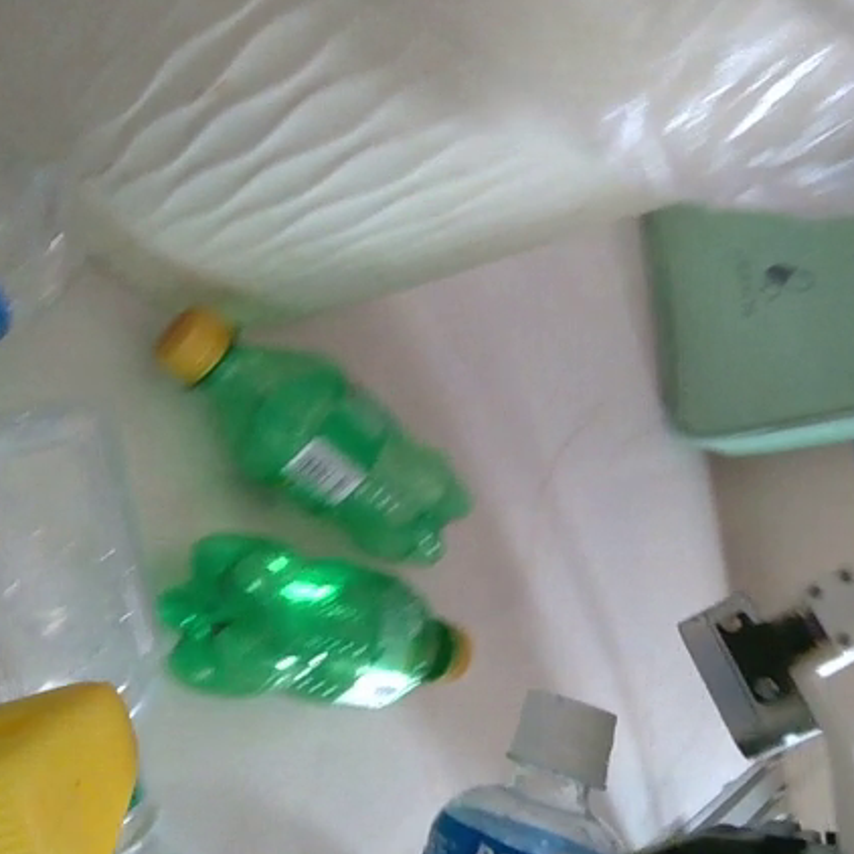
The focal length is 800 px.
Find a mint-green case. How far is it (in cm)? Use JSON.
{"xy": [804, 330], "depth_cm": 65.0}
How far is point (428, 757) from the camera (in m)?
0.417
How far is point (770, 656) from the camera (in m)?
0.213
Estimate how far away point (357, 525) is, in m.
0.366
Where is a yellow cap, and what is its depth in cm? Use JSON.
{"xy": [197, 336], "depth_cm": 30.8}
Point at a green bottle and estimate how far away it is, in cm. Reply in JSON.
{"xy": [328, 630], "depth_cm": 31.7}
